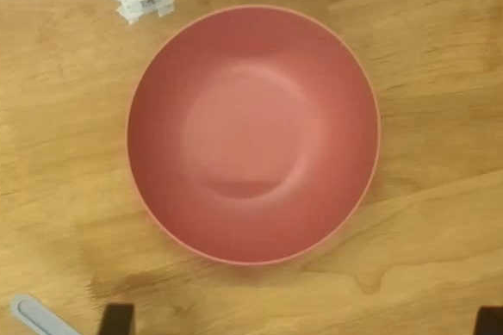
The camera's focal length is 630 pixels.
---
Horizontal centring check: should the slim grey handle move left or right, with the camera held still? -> right
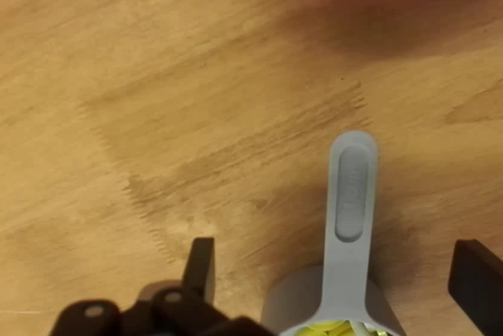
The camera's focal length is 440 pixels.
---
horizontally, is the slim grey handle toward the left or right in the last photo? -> right
